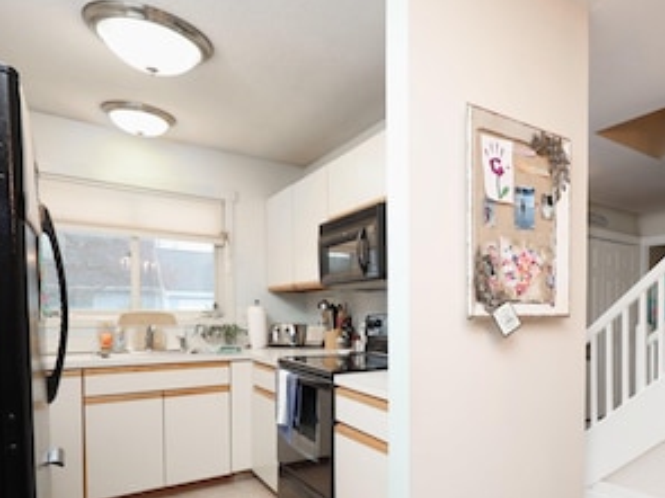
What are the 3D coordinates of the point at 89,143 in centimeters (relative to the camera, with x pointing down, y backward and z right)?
(-60, -380, -142)

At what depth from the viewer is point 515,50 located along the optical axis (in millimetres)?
1623

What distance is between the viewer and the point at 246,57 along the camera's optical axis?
2647 mm

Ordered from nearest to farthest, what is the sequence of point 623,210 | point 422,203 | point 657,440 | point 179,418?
point 422,203, point 657,440, point 179,418, point 623,210

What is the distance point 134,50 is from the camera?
8.08 ft

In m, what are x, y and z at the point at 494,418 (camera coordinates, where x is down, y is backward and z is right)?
(0.58, -1.41, 0.56)

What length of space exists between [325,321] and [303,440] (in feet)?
4.65

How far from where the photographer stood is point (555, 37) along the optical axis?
173 cm

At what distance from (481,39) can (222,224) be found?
2.83 m

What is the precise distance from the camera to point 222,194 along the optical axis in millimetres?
4036

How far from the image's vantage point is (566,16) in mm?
1764

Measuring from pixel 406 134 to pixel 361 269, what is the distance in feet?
4.08

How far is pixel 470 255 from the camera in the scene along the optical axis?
4.67ft

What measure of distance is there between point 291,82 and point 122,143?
61.1 inches

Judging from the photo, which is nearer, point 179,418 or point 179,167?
point 179,418

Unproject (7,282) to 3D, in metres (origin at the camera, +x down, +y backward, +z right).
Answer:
(0.10, -1.21, -0.62)

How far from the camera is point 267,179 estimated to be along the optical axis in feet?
13.8

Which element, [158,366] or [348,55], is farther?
[158,366]

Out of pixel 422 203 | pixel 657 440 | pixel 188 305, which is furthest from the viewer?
pixel 188 305

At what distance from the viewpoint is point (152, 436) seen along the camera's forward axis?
122 inches

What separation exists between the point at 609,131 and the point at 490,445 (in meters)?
2.66

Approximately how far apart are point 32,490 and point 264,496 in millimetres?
2026

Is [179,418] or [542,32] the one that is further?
[179,418]
